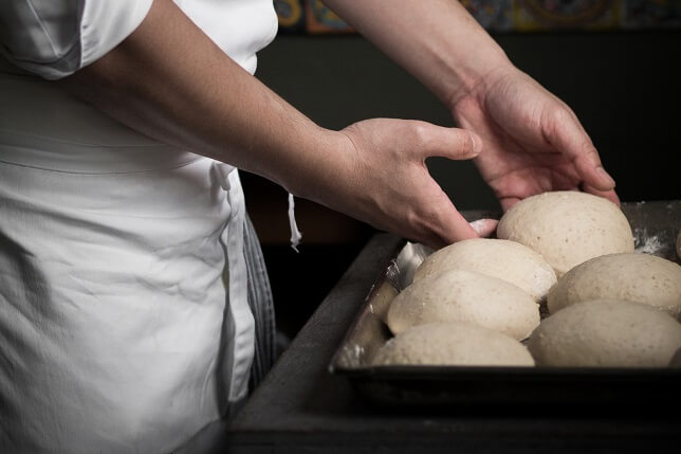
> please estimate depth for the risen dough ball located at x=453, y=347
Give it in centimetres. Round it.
92 centimetres
